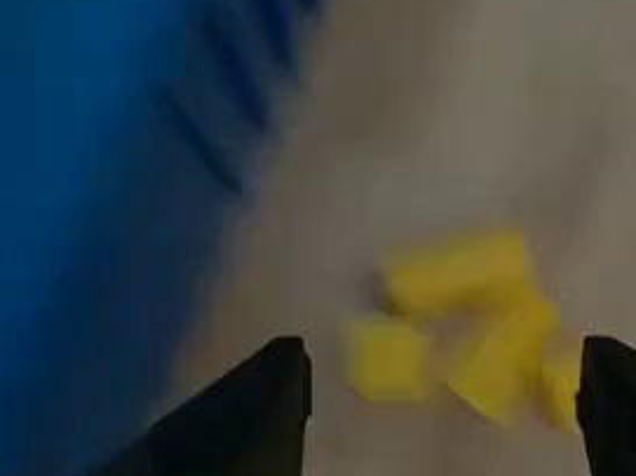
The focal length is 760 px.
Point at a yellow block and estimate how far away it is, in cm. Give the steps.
Location: (470, 273)
Opposite edges: (387, 293), (529, 259)
Size in the image = √((529 − 387)² + (293 − 259)²) = 146 px
Real size ≈ 6.3 cm
Distance = focal length × real size / size in the image = 760 × 6.3 / 146 = 32.8 cm
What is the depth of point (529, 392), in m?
0.334
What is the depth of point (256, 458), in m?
0.075
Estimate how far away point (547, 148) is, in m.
0.356
